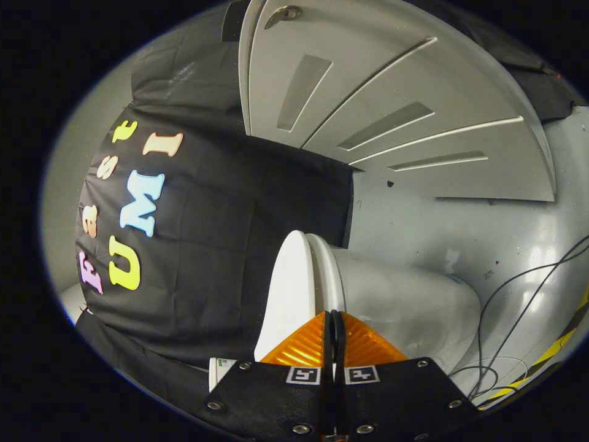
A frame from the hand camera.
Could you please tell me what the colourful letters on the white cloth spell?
The cloth is actually black, and the letters on it spell "Fast UMI".
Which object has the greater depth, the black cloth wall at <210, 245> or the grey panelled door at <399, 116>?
the black cloth wall
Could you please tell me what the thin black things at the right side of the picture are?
Black cables
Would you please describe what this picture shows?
A wide-angle view from a gripper with orange fingers shows a rounded white object on a grey floor, a grey panelled piece above it, and a black cloth with colourful letters on the left.
